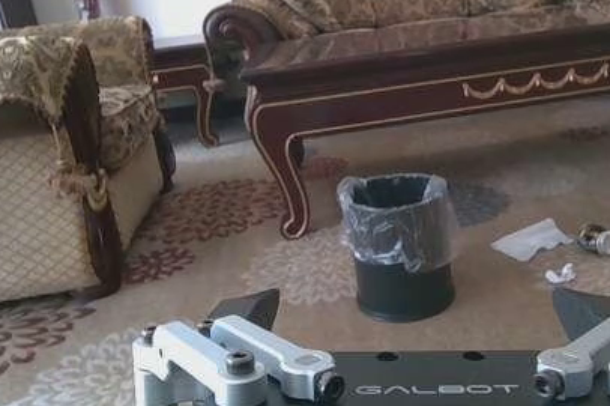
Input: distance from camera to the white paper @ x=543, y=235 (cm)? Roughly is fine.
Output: 156
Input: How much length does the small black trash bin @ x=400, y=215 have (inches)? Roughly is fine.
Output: 13
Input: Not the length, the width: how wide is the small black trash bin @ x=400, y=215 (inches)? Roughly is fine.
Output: 8
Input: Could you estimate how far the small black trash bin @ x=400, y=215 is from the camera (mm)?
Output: 1202
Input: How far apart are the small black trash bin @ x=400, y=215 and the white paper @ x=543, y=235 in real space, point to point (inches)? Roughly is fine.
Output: 21
